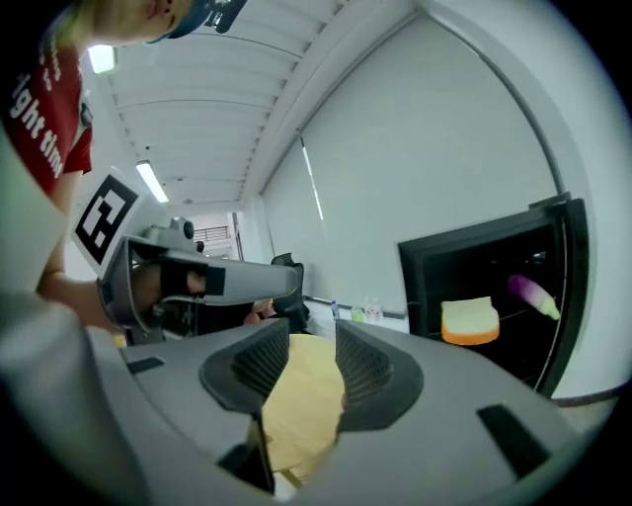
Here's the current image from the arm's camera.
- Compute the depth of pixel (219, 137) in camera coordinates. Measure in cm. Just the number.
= 159.9
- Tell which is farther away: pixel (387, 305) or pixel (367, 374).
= pixel (387, 305)
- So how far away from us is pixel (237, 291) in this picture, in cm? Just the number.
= 8.9
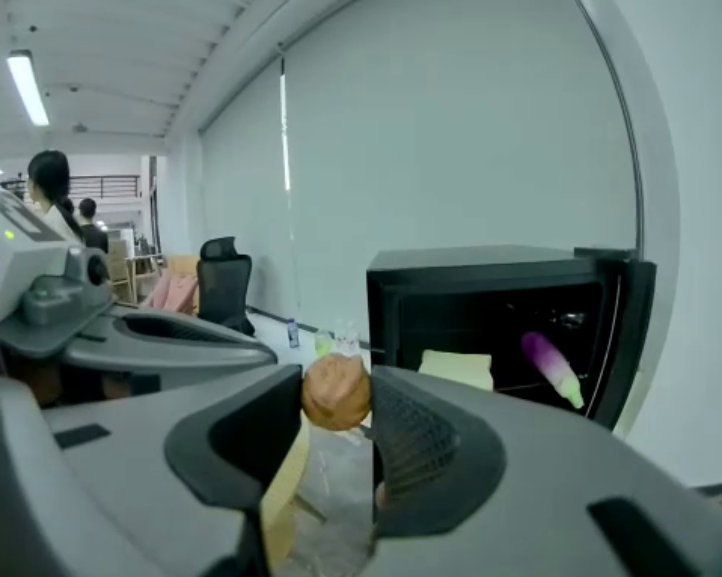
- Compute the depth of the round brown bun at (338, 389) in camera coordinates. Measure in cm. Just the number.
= 10.4
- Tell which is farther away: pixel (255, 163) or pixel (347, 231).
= pixel (255, 163)
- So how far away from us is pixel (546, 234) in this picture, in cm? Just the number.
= 71.1
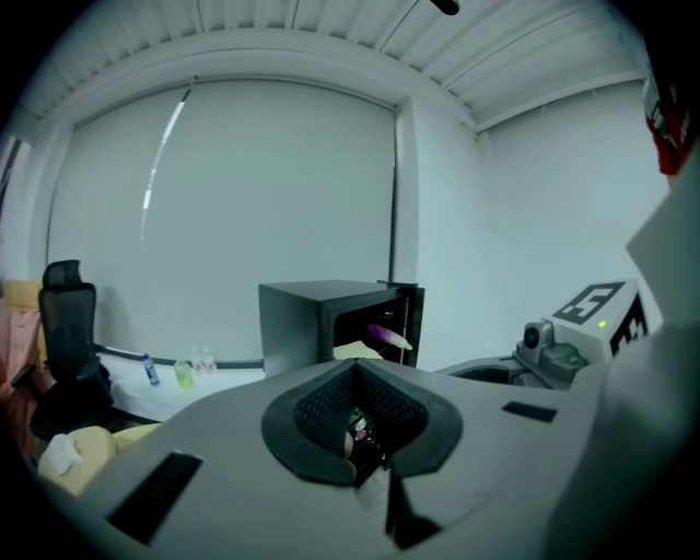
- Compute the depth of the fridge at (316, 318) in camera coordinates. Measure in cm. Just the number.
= 29.1
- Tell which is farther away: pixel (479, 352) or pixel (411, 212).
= pixel (479, 352)
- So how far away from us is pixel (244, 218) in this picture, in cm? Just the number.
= 81.9
